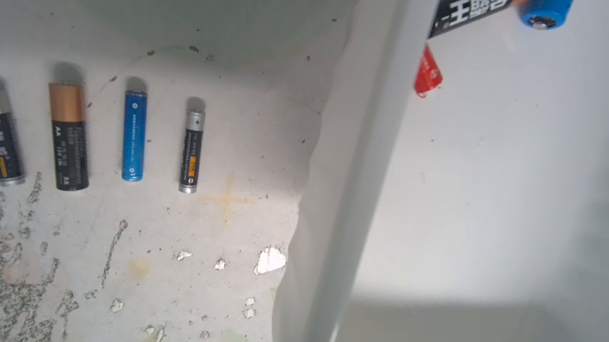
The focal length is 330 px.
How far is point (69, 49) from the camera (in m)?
0.157
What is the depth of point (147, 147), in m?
0.176
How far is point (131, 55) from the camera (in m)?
0.164
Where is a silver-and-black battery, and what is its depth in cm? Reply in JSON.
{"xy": [196, 116], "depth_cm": 17.0}
